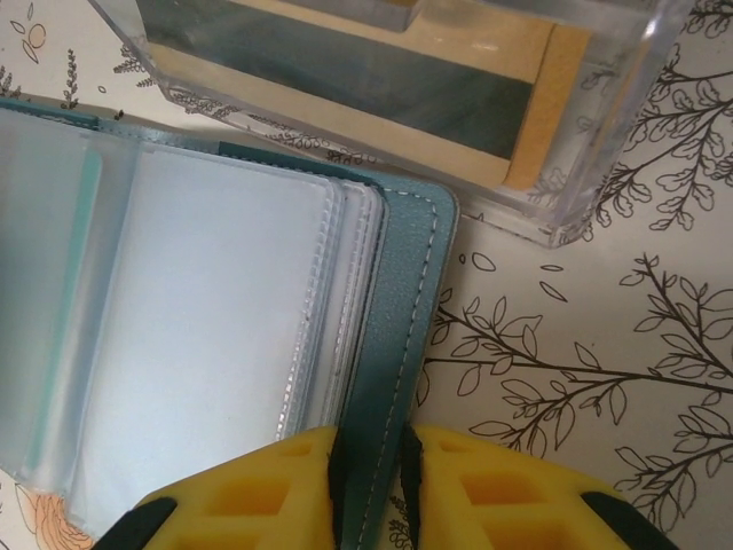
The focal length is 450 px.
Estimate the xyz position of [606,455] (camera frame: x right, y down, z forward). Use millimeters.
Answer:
(43, 33, 81)

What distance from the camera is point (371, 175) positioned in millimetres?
90

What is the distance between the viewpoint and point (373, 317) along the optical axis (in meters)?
0.09

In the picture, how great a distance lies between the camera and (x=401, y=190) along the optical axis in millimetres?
88

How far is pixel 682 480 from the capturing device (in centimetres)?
7.7

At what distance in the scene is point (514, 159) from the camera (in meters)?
0.07

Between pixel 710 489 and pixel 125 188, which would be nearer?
pixel 710 489

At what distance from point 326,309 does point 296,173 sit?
2.8 centimetres

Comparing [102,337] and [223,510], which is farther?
[102,337]

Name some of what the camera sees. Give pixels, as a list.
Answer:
- clear plastic box (616, 147)

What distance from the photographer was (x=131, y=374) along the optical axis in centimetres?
10.6

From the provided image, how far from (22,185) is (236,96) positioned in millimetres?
69

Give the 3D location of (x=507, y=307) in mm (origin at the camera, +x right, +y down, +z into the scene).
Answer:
(27, 6, 87)

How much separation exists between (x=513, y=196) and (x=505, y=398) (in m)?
0.04

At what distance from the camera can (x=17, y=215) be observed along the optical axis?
4.69 inches

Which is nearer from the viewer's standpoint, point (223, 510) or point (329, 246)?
point (223, 510)

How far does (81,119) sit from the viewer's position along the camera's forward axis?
12.3 centimetres
